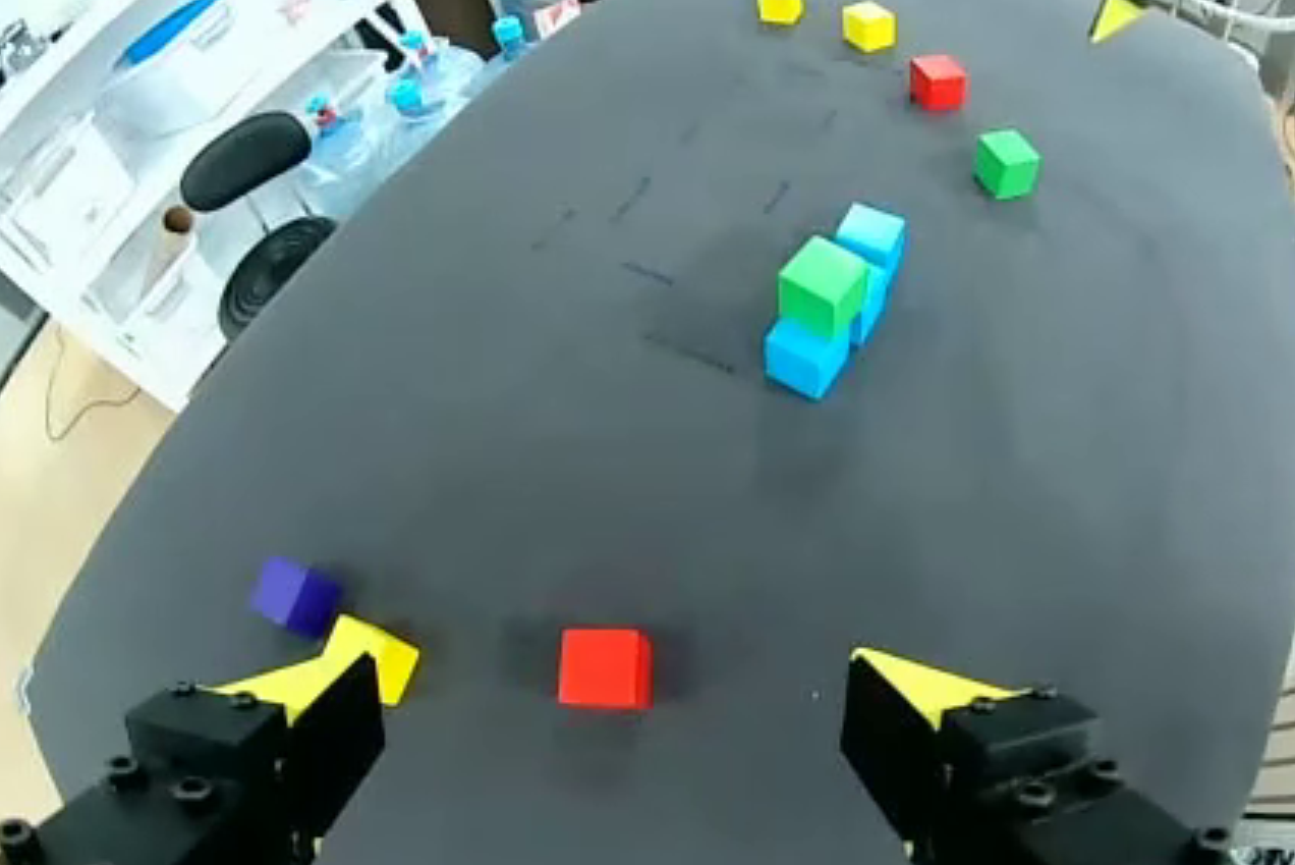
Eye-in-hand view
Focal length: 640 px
Which lies at the greater depth: the purple cube @ column 297, row 594 or the yellow cube @ column 868, row 25? -> The yellow cube
the red cube @ column 603, row 661 how wide
[mm] -> About 34 mm
